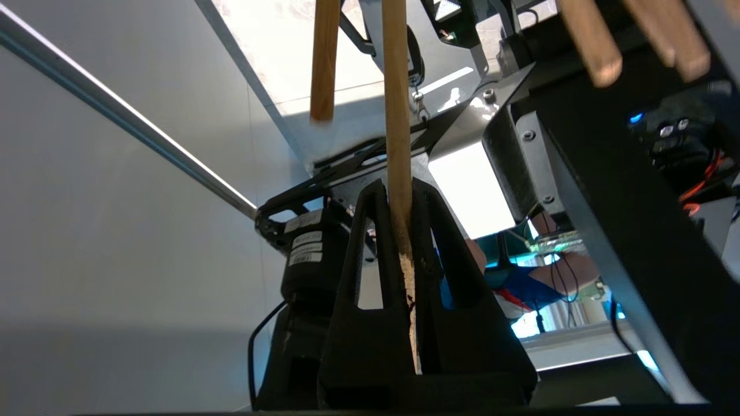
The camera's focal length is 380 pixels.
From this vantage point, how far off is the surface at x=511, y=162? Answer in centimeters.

35.1 centimeters

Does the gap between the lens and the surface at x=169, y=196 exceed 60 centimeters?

no

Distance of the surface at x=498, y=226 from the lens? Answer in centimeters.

40.1 centimeters

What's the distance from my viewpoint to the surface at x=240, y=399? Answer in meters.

0.535 meters

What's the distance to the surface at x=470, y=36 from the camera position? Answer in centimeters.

63.6 centimeters

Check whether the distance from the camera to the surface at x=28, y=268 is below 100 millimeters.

no

